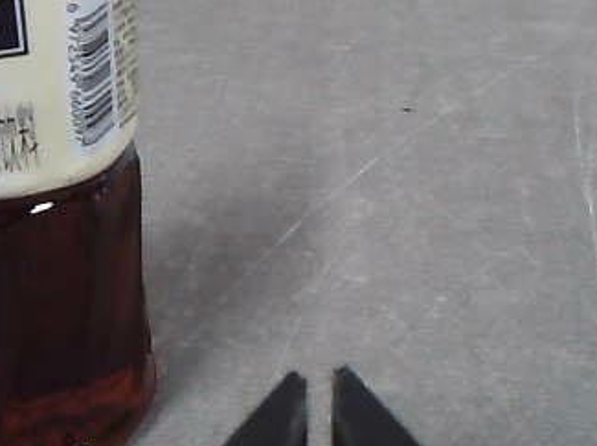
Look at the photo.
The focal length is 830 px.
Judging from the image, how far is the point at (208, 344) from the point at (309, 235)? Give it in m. About 0.075 meters.
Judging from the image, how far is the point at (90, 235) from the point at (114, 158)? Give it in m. About 0.020 meters.
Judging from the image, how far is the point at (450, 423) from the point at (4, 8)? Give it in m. About 0.185 meters.
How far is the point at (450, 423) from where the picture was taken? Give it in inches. About 10.6 inches.
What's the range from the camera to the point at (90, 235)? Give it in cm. About 20.6 centimeters.
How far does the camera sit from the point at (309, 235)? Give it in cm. About 34.6 centimeters.
